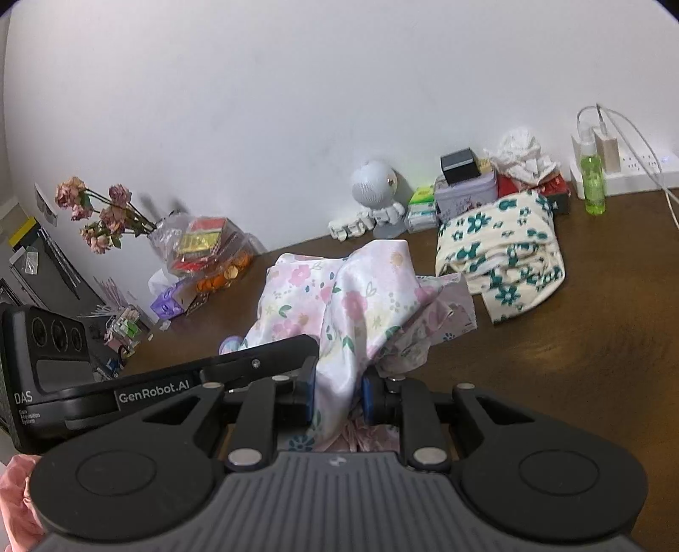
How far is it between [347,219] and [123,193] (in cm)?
62.2

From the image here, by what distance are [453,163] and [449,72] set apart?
0.15 meters

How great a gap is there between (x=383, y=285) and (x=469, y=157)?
404mm

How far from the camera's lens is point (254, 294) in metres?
0.69

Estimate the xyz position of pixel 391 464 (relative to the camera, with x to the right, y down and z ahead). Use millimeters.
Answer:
(10, 35, 56)

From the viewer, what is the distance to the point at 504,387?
0.26m

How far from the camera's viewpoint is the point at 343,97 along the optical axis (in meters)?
0.48

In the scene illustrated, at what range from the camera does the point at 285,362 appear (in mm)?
154

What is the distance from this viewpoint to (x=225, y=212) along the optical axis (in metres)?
0.82

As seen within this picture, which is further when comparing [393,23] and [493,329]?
[393,23]

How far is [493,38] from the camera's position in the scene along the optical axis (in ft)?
1.00

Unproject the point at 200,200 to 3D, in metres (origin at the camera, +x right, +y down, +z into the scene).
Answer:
(-0.402, -0.253, 0.826)

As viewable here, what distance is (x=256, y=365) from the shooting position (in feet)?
0.51

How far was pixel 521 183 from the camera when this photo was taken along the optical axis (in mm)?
391

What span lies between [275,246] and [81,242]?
2.00 m

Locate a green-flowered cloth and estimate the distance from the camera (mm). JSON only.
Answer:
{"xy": [505, 255], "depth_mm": 301}

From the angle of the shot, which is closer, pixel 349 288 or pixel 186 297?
pixel 349 288

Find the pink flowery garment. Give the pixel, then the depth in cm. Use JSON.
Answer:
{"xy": [340, 310], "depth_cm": 12.8}

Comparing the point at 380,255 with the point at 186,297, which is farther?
the point at 186,297
